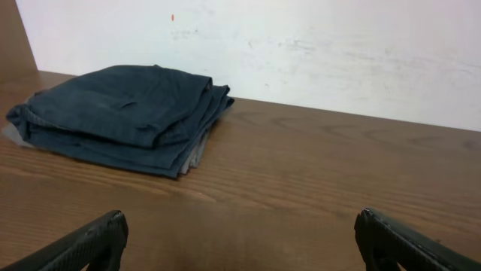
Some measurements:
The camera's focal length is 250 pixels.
Operator: State whether the navy garment at (125, 117) appears left or right of the gripper. Format: JSON
Robot: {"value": "left"}
Operator: Along the gripper's forward direction, how far do the fingertips have left to the navy garment at (125, 117) in m? Format: JSON
Robot: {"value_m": 0.261}
